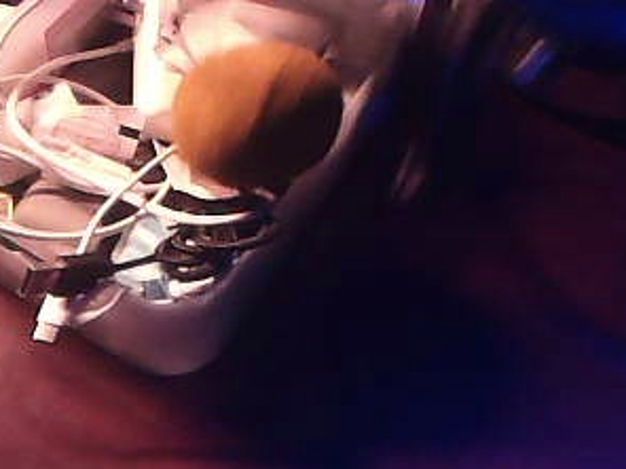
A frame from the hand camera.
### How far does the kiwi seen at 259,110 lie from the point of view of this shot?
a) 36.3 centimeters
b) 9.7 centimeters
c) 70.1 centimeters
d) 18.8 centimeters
a

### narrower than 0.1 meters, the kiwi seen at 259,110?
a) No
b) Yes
b

